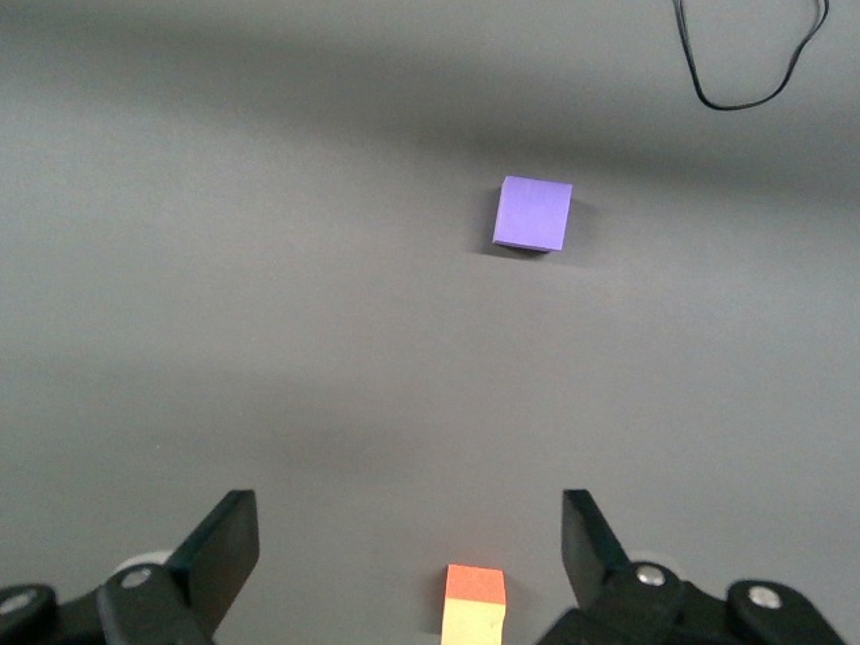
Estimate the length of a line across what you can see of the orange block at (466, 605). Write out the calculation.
True span ≈ 5.9 cm
Edges: (445, 604), (504, 609)
Span in pixels = √((504 - 445)² + (609 - 604)²) = 59 px
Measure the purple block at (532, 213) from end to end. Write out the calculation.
True span ≈ 6.2 cm
Edges: (499, 209), (567, 219)
Span in pixels = √((567 - 499)² + (219 - 209)²) = 69 px
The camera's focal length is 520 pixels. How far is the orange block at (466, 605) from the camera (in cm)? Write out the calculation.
Depth = focal length · true span / span in pixels = 520 · 5.9 / 59 = 52.0 cm
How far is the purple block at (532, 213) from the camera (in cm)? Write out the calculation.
Depth = focal length · true span / span in pixels = 520 · 6.2 / 69 = 46.7 cm
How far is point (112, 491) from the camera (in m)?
0.59
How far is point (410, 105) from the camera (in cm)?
53.2
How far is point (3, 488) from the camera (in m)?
0.60
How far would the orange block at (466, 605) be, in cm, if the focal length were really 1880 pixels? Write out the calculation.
Depth = focal length · true span / span in pixels = 1880 · 5.9 / 59 = 188.0 cm
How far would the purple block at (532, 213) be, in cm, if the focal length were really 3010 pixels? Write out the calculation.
Depth = focal length · true span / span in pixels = 3010 · 6.2 / 69 = 270.5 cm
